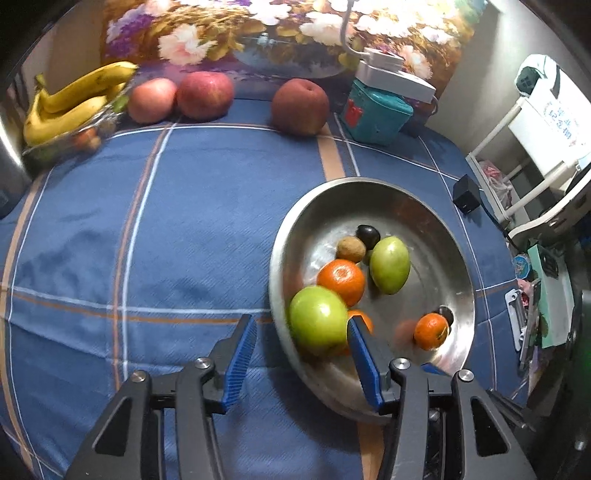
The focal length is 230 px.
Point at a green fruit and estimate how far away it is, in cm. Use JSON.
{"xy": [390, 260], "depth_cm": 18.4}
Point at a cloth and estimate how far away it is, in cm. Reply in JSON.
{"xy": [134, 255], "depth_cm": 16.0}
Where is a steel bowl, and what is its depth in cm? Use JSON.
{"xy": [329, 214], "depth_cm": 21.0}
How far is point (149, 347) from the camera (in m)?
0.138
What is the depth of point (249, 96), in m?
0.274
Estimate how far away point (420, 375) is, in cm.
6.8
